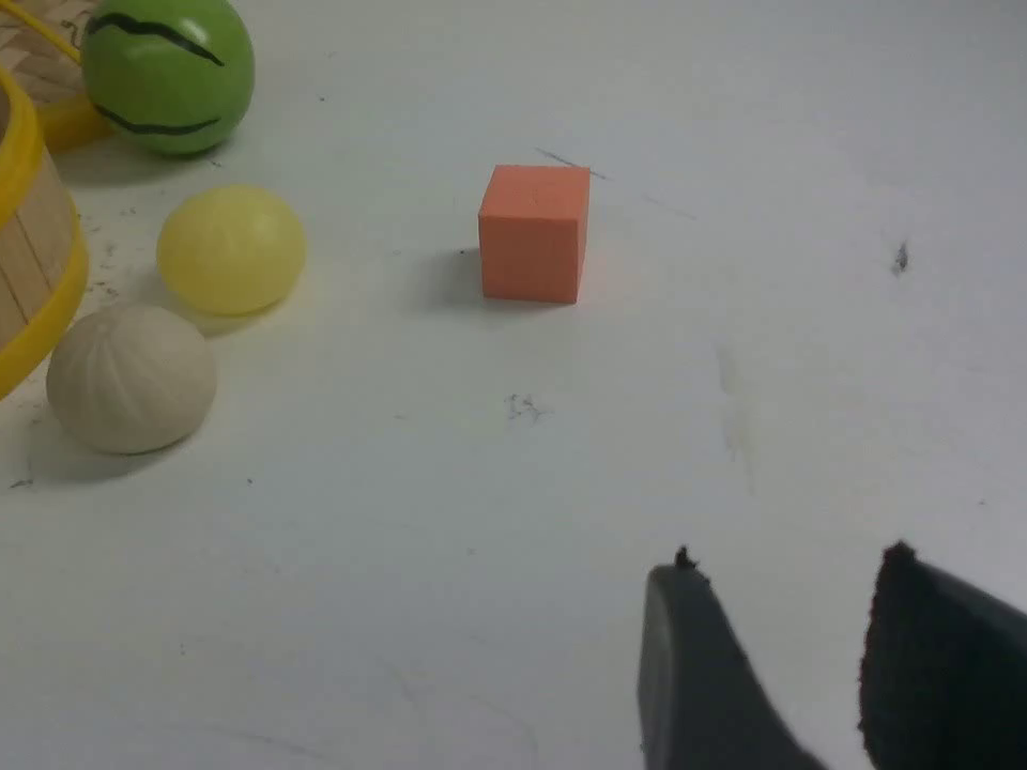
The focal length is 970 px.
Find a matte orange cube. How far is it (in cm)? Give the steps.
Position in the image: (534, 212)
Edges: (527, 299), (537, 167)
Apparent size = √((537 - 527)² + (299 - 167)²) = 132 px
Actual size ≈ 4.7 cm
Distance from the camera = focal length · actual size / apparent size = 970 · 4.7 / 132 = 34.5 cm
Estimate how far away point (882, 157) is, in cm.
39.6
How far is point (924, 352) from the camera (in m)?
0.31
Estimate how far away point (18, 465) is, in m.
0.32
